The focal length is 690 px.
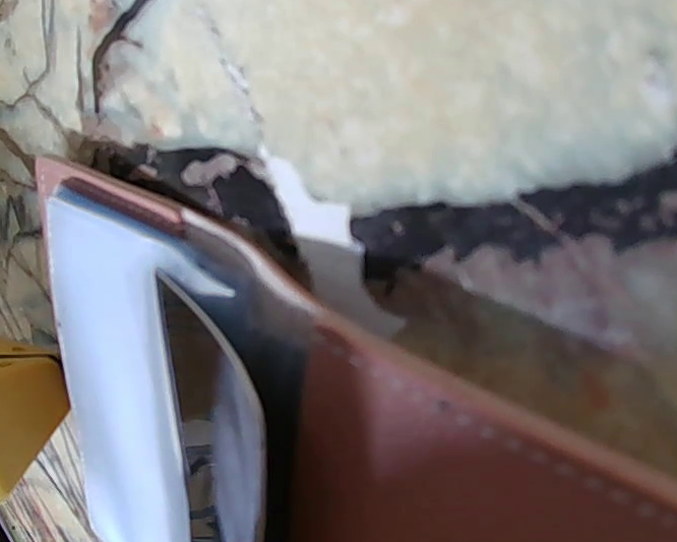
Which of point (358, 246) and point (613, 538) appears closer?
point (613, 538)

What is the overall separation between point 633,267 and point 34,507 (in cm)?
30.2

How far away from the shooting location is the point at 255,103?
9.3 centimetres

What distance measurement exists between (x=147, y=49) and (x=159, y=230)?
0.106 feet

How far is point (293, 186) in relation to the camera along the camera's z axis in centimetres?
9.1

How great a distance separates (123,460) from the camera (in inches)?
5.35

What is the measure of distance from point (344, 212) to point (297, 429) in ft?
0.096

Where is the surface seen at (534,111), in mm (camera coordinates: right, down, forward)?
(19, -15, 62)

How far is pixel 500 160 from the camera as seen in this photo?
6.6 cm

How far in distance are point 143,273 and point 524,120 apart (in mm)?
74

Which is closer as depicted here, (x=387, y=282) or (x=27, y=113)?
(x=387, y=282)

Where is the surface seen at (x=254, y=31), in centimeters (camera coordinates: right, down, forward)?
(-1.1, -3.3, 9.0)

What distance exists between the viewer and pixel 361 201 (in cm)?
8.2

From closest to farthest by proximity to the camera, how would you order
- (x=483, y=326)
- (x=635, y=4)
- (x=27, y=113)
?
(x=635, y=4)
(x=483, y=326)
(x=27, y=113)

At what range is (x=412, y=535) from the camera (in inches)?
2.98

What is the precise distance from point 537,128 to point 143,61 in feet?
0.260

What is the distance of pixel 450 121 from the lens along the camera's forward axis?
0.069 meters

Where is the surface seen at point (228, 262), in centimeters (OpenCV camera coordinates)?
(-1.6, -0.1, 10.1)

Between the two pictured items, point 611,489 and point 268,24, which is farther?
point 268,24

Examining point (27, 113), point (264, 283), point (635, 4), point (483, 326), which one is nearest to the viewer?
point (635, 4)

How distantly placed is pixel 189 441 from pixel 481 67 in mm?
79

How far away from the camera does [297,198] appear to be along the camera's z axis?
0.091 meters

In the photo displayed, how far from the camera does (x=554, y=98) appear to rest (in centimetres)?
6.0
